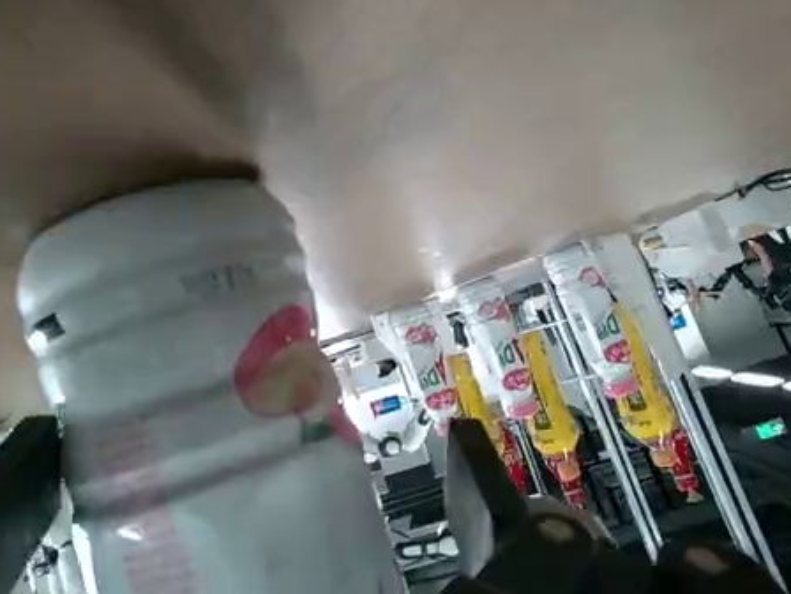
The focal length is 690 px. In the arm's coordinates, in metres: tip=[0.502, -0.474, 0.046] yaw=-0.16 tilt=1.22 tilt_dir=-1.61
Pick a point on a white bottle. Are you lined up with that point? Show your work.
White bottle: at (218, 479)
Where the gripper would land, going straight down: (192, 212)
Offset right in the picture ≈ -0.006 m (measured parallel to the ground, though from here the point appears right of the landing spot)
Offset up in the picture ≈ 0.037 m (measured parallel to the ground, though from here the point appears below the landing spot)
Picture right, in the arm's axes = (cos(yaw), sin(yaw)) = (cos(-0.16), sin(-0.16)) = (0.987, -0.159)
Picture up, in the arm's axes = (-sin(yaw), cos(yaw)) = (0.159, 0.987)
Move = offset right × picture right + offset up × picture up = -0.006 × (0.987, -0.159) + 0.037 × (0.159, 0.987) = (0.000, 0.037) m
New position = tip + move = (0.502, -0.474) + (0.000, 0.037) = (0.502, -0.437) m
Distance to move = √(0.000² + 0.037²) = 0.037 m
Lined up (within 0.02 m)? 0.037 ≥ 0.02, so no
